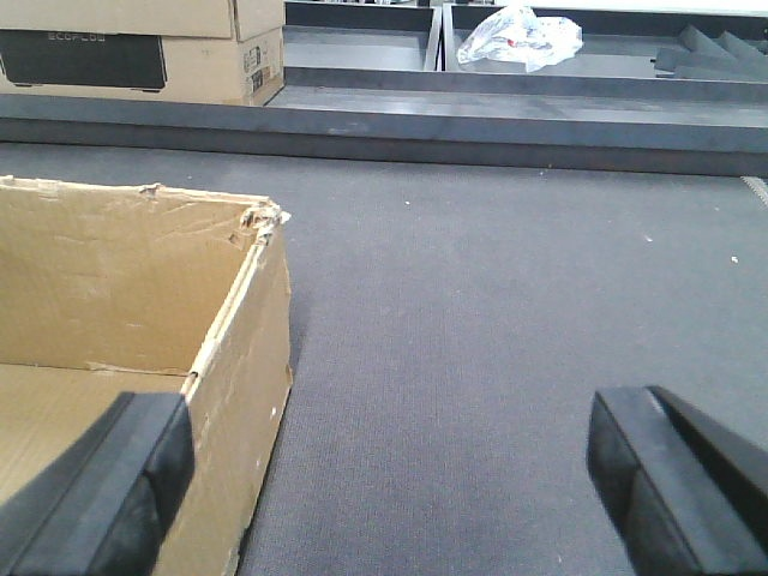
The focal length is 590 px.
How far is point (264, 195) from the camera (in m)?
0.807
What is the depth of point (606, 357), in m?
0.572
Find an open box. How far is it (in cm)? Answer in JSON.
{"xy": [121, 288], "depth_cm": 43.8}
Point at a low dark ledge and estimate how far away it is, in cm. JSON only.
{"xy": [481, 125], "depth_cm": 87.3}
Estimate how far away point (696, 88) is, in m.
1.085
